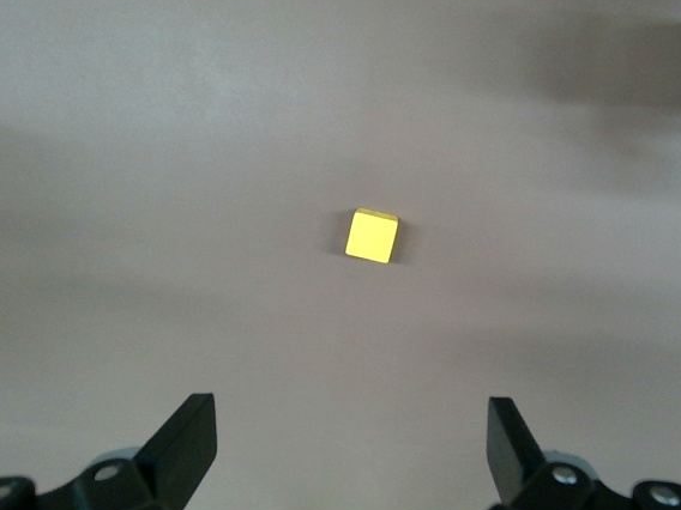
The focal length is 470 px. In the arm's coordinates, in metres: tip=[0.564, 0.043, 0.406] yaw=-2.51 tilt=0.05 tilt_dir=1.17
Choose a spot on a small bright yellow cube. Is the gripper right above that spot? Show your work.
Small bright yellow cube: pixel (374, 229)
Where the gripper would land: (387, 247)
Error right in the picture ≈ -0.014 m
Error up in the picture ≈ 0.021 m
Picture right, in the arm's axes = (cos(yaw), sin(yaw)) = (cos(-2.51), sin(-2.51)) = (-0.807, -0.590)
Picture up, in the arm's axes = (-sin(yaw), cos(yaw)) = (0.590, -0.807)
Move = error right * picture right + error up * picture up = -0.014 * (-0.807, -0.590) + 0.021 * (0.590, -0.807) = (0.024, -0.009) m
Goal = tip + move = (0.564, 0.043) + (0.024, -0.009) = (0.588, 0.034) m
Distance to move = sqrt(0.024^2 + (-0.009)^2) = 0.026 m
Lined up (within 0.02 m)? 0.026 >= 0.02, so no
